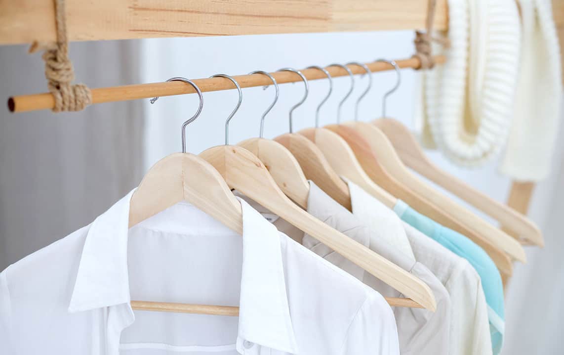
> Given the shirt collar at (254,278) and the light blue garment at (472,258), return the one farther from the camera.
The light blue garment.
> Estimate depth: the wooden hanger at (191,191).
Approx. 89.5cm.
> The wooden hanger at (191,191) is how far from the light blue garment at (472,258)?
Approx. 35.9cm.
